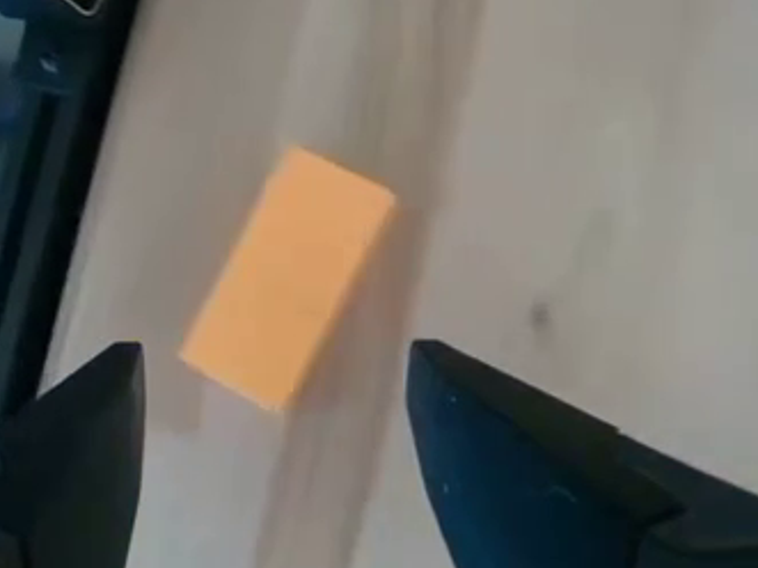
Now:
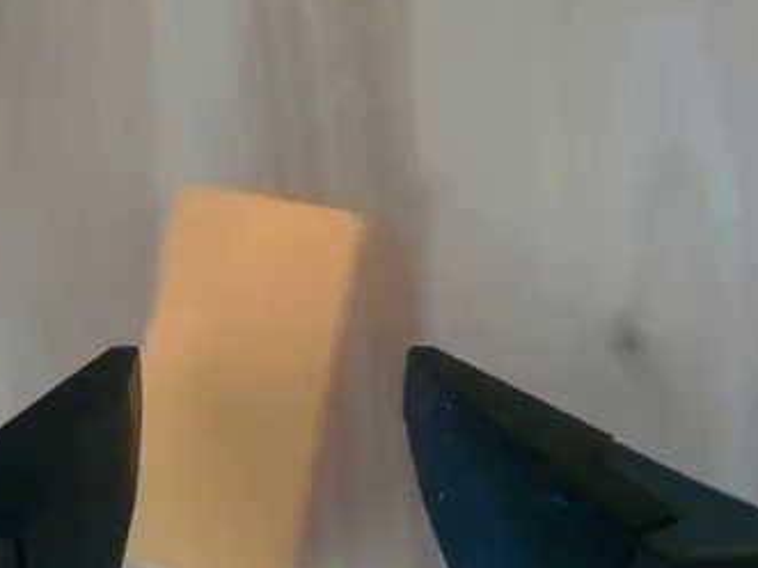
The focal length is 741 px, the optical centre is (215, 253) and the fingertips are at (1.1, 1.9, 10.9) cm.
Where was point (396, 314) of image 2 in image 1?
[401, 264]
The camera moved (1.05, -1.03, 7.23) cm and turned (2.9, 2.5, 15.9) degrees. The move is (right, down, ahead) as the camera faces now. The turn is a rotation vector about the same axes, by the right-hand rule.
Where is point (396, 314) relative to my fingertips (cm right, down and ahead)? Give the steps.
Same point in image 1: (401, 264)
Lens distortion: small
Without the rotation = (401, 264) rotated by (-2.9, -2.5, -15.9) degrees = (369, 254)
Disparity in y = 254 − 314 = -60 px
Pixels from centre = 254 − 253 = 1 px
Depth = (focal length × move down − pixels from centre × move ahead) / disparity = (741 × (-1.03) − 1 × 7.23) / (-60) = (-763.23 − 7.23) / (-60) = -770.46 / (-60) = 12.8 cm
Right of the camera = (x − centre x) × depth / focal length = (396 − 215) × 12.8 / 741 = 3.1 cm
Down from the camera = (y − centre y) × depth / focal length = (314 − 253) × 12.8 / 741 = 1.1 cm
Offset = (right, down, depth) − fingertips = (3.1, 1.1, 12.8) − (1.1, 1.9, 10.9) = (2.0, -0.8, 1.9) cm
If I closed now, would that point be between the fingertips? no
